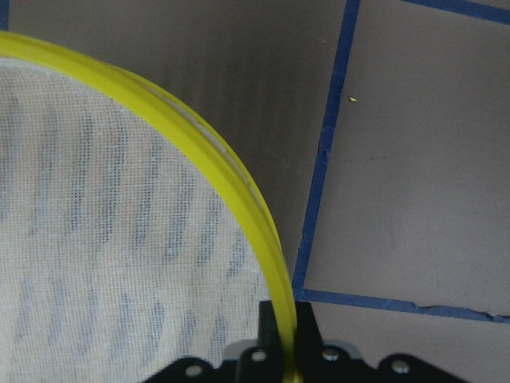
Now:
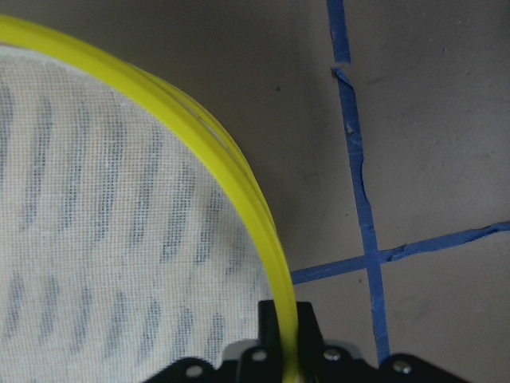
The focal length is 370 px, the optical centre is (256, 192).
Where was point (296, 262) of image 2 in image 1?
out of view
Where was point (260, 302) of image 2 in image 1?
moved
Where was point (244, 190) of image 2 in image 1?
moved
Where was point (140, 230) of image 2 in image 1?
moved
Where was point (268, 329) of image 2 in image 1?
on the gripper
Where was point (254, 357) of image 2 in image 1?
on the gripper
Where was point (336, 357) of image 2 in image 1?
on the gripper
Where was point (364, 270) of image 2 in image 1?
out of view
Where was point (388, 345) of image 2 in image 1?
out of view
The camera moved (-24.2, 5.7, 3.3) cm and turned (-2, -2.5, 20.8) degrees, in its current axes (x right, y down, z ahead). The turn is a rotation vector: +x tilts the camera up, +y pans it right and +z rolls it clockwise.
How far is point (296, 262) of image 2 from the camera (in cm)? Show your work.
Match in image 1: out of view, so can't triangulate
Depth ≈ 25.4 cm
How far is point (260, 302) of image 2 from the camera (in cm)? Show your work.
Match in image 1: it moved, so can't triangulate
Depth ≈ 15.7 cm
